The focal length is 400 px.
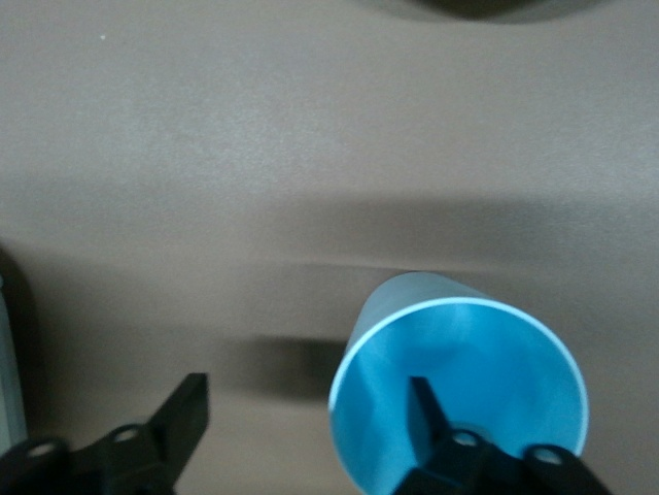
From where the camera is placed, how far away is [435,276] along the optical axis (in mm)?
186

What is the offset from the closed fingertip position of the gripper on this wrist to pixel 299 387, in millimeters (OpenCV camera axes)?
(-7, 9, 45)

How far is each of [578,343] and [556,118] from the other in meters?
0.11

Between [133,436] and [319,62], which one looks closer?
[133,436]

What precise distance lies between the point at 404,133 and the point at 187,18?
113 mm

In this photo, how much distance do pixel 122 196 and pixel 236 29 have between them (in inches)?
3.82

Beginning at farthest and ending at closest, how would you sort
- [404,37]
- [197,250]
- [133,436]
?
[197,250], [404,37], [133,436]

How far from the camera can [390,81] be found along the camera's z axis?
18.1 centimetres

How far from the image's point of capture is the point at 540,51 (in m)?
0.17

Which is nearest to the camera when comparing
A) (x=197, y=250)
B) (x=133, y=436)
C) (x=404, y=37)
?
(x=133, y=436)

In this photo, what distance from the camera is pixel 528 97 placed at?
17.9 centimetres

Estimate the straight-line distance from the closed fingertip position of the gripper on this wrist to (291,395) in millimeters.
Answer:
49

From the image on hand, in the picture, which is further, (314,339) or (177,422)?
(314,339)

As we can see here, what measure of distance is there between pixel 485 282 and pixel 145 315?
0.568 ft

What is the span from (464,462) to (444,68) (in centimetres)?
15.8

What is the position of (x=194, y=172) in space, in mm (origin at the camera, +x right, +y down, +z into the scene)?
(-67, -38, 193)

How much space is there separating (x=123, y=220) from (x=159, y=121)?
52mm

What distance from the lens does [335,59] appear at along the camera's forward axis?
18.1 centimetres

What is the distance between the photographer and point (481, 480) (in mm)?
99

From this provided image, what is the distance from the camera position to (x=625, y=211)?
185 millimetres

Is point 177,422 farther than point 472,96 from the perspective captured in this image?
No

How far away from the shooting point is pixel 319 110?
185 millimetres

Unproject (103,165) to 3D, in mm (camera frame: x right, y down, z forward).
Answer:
(-113, -43, 195)

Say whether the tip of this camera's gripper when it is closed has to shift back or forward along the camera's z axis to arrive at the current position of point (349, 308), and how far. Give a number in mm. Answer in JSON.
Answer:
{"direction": "forward", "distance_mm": 36}

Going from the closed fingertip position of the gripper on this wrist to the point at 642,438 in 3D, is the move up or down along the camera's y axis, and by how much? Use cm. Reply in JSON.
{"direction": "down", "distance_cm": 3.3}

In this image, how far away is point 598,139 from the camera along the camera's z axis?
18.0cm

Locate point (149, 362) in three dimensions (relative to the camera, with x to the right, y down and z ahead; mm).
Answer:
(-97, 59, 211)
